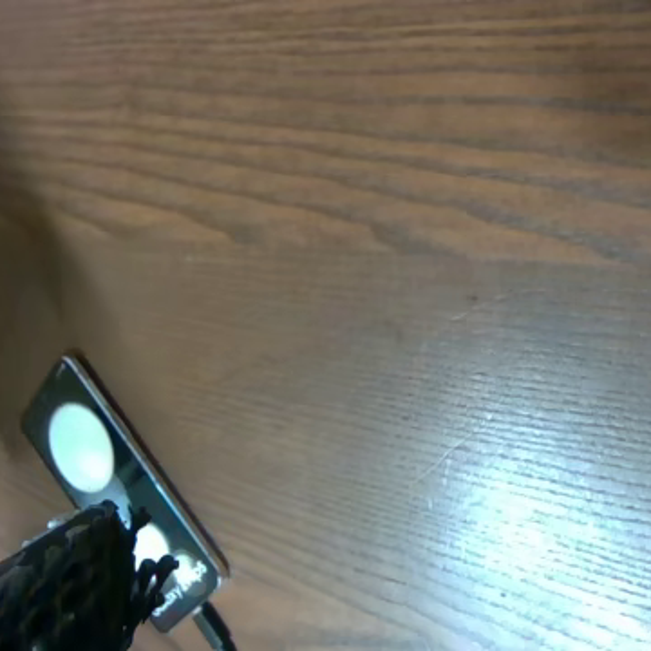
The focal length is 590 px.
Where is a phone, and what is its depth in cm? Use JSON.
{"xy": [76, 427], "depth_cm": 34.8}
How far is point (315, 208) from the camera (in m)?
0.27
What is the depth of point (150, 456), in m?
0.34
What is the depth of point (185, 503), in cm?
32.8
